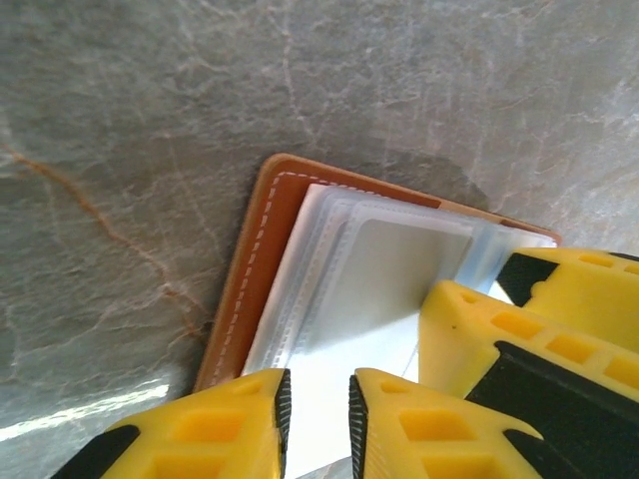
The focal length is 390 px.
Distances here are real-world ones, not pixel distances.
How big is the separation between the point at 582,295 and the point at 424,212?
7.2 centimetres

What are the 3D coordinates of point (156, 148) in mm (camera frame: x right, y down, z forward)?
(-28, -16, 68)

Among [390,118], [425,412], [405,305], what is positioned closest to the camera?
[425,412]

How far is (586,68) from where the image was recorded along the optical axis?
12.9 cm

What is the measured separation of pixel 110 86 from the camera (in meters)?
0.060

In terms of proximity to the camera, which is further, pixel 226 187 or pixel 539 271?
pixel 539 271

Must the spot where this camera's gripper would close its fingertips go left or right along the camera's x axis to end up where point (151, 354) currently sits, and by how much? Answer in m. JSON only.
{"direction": "left", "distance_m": 0.038}

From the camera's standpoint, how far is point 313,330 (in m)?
0.098

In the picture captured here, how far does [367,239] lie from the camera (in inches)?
3.63

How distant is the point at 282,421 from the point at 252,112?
0.216 feet

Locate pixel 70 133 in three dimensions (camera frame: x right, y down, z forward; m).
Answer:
(-0.038, -0.017, 0.060)

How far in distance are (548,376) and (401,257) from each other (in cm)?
4.2

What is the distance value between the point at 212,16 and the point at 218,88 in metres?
0.011

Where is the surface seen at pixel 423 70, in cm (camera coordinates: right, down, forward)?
(2.6, -4.0, 9.2)

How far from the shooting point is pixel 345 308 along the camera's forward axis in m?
0.101

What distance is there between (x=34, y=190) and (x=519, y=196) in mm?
147

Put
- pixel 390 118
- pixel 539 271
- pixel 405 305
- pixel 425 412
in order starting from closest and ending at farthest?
pixel 425 412
pixel 390 118
pixel 405 305
pixel 539 271

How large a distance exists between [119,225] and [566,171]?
0.535ft

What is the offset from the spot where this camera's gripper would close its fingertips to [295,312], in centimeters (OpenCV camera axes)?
(-0.6, -1.8, -0.2)

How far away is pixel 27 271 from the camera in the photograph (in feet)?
0.218

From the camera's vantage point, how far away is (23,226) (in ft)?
0.206

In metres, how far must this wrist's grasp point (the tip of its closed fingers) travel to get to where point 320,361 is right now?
0.013

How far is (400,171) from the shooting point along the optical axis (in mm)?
104

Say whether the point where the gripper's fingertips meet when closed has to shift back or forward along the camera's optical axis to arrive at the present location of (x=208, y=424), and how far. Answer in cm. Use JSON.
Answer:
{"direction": "back", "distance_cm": 2.2}

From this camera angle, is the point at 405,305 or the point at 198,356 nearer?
the point at 198,356

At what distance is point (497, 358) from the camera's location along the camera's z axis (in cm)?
8.3
